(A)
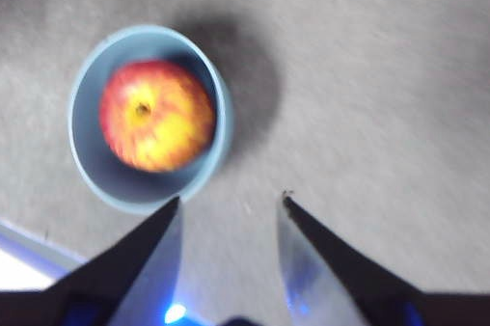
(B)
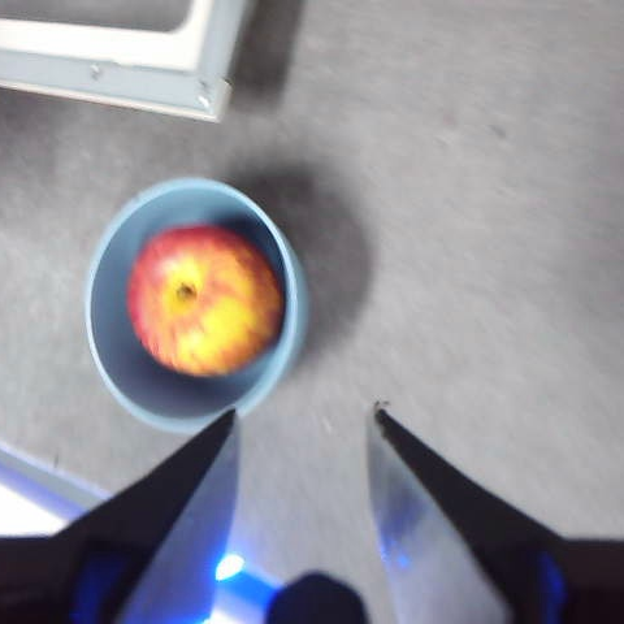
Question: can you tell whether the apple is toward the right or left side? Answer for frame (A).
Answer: Left

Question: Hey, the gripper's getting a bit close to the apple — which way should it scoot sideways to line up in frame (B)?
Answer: Left

